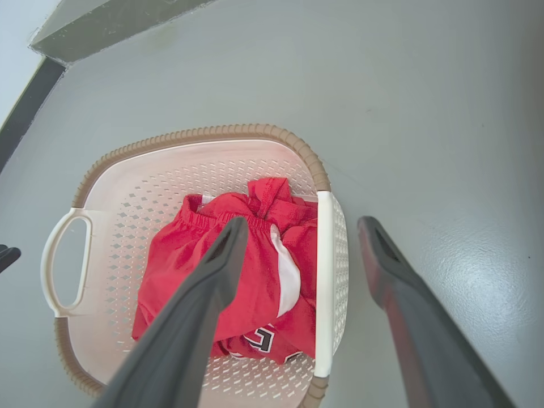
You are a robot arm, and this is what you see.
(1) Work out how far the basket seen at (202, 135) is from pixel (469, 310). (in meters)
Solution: 0.284 meters
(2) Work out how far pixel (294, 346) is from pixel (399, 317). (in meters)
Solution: 0.226 meters
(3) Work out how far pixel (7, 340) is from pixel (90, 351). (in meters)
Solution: 0.561 meters
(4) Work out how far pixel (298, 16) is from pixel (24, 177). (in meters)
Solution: 0.773 meters
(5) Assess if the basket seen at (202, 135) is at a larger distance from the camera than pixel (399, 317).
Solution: yes
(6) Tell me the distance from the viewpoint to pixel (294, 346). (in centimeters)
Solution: 26.7 centimeters
